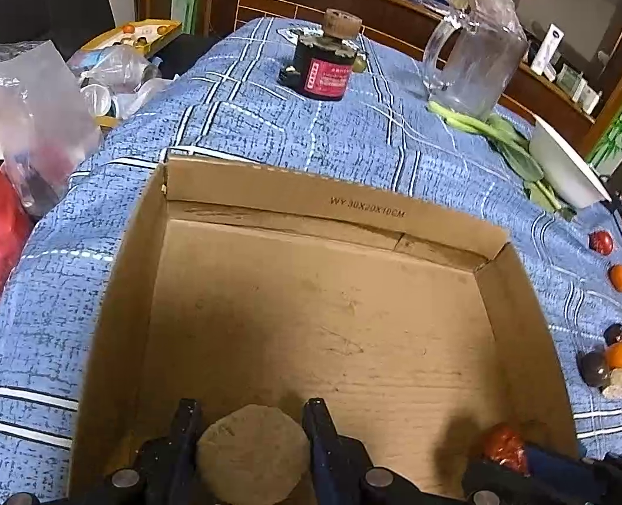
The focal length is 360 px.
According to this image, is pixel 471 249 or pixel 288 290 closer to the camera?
pixel 288 290

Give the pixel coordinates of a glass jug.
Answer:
(472, 65)

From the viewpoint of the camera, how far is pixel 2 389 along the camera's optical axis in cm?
9.4

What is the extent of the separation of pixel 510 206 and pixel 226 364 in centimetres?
29.0

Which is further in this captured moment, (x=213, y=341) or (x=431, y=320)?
(x=431, y=320)

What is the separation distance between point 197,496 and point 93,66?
850mm

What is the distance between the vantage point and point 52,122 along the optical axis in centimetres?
42.0

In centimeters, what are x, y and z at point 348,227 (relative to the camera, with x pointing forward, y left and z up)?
(19.3, -2.0, 1.4)

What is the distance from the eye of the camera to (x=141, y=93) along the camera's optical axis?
69.2cm

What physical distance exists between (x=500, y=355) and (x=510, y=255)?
2.36 inches

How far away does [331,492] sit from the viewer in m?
0.07

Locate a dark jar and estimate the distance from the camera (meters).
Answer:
(324,70), 0.304 meters

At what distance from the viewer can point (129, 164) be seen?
187 millimetres

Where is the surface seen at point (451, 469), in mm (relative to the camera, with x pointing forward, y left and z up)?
(133, -68, -93)

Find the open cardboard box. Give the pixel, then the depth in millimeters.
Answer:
(313,200), 177 millimeters

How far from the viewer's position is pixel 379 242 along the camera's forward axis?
0.655ft

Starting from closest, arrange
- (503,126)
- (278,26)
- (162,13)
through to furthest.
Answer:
(503,126)
(278,26)
(162,13)

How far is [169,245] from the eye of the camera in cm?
16.2

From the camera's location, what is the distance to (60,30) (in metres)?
0.66
